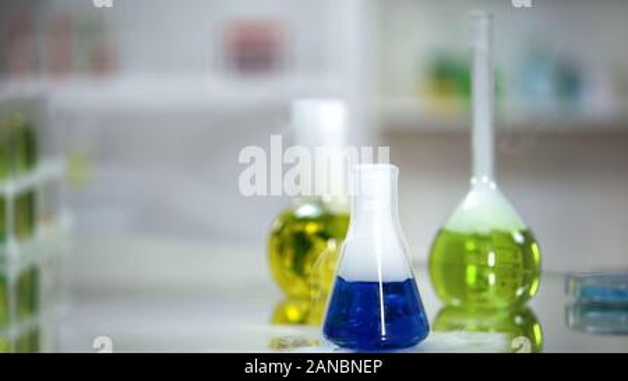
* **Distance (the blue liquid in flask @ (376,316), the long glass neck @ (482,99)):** 0.22 m
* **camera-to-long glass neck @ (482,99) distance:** 1.30 m
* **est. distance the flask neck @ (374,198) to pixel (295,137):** 0.19 m
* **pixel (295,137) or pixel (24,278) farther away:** Pixel (24,278)
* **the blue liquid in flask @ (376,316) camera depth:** 1.17 m
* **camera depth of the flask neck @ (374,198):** 1.19 m
